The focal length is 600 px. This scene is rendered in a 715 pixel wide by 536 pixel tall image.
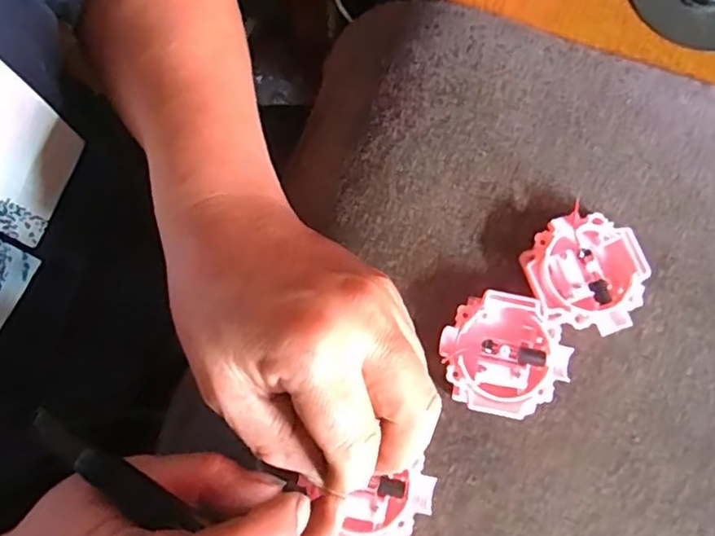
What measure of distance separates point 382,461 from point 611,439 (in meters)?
0.110

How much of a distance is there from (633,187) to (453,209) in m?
0.090

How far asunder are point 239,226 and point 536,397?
14.5cm

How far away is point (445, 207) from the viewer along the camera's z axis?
28.6 cm

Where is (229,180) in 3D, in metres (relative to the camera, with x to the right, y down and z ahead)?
(-0.054, -0.037, 0.250)

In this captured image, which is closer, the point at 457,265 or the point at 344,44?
the point at 457,265

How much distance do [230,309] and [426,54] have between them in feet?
0.572

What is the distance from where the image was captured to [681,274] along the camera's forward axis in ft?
0.937

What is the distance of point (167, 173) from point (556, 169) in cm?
18.3

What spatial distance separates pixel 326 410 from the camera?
0.203 metres

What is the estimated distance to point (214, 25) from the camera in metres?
0.295

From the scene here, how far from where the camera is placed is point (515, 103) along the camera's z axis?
11.76 inches

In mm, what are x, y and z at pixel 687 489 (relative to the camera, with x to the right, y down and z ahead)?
(146, 98, 265)

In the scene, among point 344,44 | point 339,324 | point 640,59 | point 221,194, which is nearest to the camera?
point 339,324

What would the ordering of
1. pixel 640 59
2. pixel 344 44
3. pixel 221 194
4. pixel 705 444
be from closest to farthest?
pixel 221 194 → pixel 705 444 → pixel 640 59 → pixel 344 44

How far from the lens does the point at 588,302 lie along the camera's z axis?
0.266m

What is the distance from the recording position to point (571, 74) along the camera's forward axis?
0.304 m

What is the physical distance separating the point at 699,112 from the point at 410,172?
0.496 ft

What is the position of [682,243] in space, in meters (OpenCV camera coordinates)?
(0.157, -0.012, 0.289)

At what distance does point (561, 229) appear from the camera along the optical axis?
278 millimetres

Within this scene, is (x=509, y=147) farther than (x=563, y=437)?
Yes

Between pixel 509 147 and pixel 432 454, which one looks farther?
pixel 509 147

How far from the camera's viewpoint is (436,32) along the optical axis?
0.308 metres
